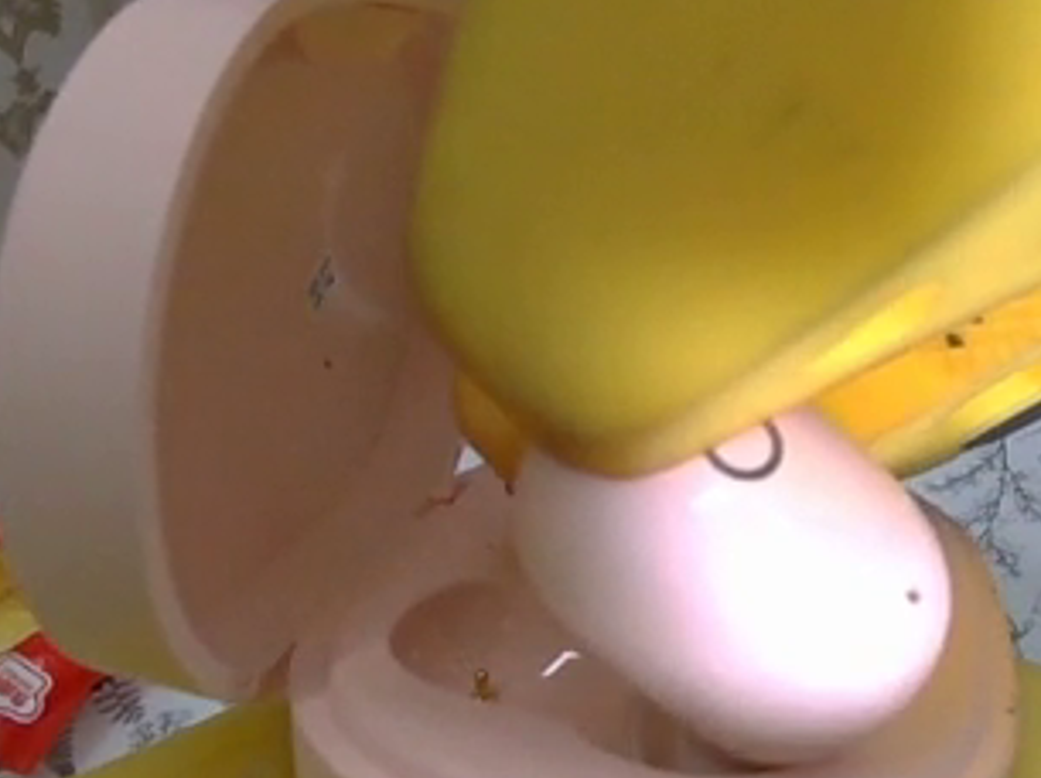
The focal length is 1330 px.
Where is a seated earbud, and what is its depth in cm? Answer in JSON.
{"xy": [762, 585], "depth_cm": 5.7}
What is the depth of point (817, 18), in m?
0.047
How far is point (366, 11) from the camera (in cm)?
7.8
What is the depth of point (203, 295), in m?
0.069
